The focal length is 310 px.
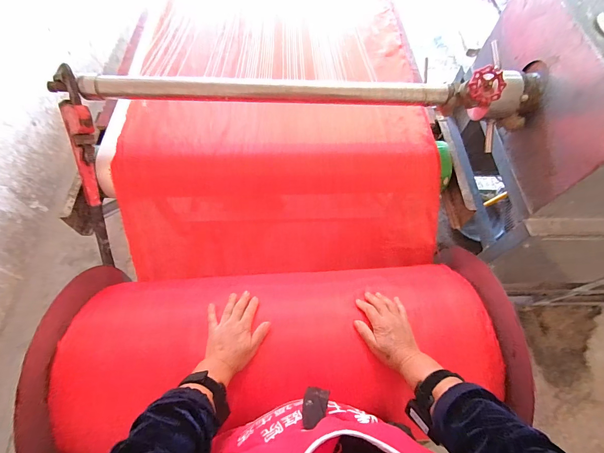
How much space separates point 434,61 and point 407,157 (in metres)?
2.132

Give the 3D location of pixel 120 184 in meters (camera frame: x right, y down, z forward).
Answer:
(-0.461, -0.107, 0.799)

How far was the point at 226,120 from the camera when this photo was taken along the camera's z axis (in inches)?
33.69

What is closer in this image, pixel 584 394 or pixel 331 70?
pixel 331 70

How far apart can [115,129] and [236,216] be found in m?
0.404

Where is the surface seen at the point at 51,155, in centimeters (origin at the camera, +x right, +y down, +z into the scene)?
(-127.6, -36.1, 159.8)

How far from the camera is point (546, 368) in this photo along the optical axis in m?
1.437

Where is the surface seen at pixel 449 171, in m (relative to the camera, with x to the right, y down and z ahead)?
(0.386, -0.143, 0.823)

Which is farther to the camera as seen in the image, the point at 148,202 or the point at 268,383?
the point at 148,202

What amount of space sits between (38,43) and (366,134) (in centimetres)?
180.5

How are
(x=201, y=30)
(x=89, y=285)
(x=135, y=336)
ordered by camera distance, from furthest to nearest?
(x=201, y=30)
(x=89, y=285)
(x=135, y=336)

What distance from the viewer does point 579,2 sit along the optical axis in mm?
688

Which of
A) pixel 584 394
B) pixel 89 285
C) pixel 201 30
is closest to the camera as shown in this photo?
pixel 89 285

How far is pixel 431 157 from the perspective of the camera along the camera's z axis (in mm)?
809

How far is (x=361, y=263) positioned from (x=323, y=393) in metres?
0.513

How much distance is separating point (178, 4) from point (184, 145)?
75.9cm

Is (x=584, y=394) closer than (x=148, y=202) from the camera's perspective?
No

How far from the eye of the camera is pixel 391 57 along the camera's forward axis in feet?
3.398

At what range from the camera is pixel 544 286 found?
4.864 feet

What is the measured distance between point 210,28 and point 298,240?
76.3cm

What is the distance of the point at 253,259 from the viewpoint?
0.880 m

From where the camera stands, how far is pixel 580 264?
4.353 feet

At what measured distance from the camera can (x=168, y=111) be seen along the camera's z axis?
87.2 centimetres
